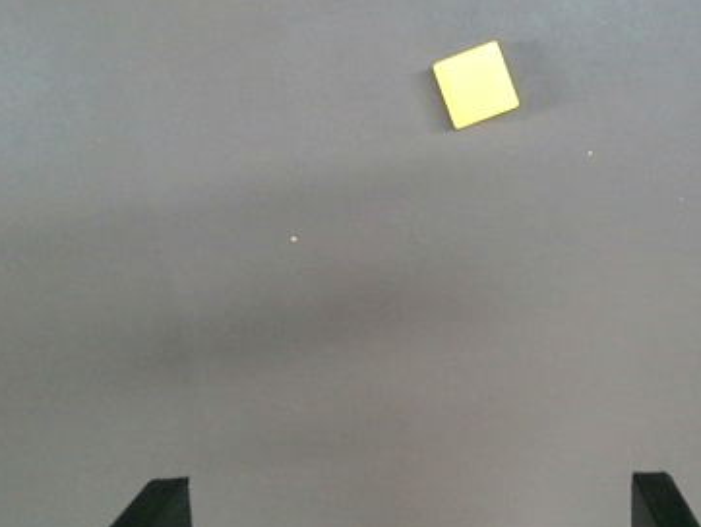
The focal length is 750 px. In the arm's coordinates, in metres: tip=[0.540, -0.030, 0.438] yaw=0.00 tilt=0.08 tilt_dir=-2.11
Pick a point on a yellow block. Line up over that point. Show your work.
Yellow block: at (477, 86)
Where the gripper would land: (464, 192)
Error right in the picture ≈ 0.011 m
Error up in the picture ≈ 0.083 m
Picture right, in the arm's axes = (cos(yaw), sin(yaw)) = (cos(0.00), sin(0.00)) = (1.000, 0.000)
Picture up, in the arm's axes = (-sin(yaw), cos(yaw)) = (0.000, 1.000)
Move = error right * picture right + error up * picture up = 0.011 * (1.000, 0.000) + 0.083 * (0.000, 1.000) = (0.011, 0.083) m
New position = tip + move = (0.540, -0.030) + (0.011, 0.083) = (0.551, 0.053) m
Length of the move = sqrt(0.011^2 + 0.083^2) = 0.084 m
Lined up before the move (within 0.02 m)? 0.084 >= 0.02, so no
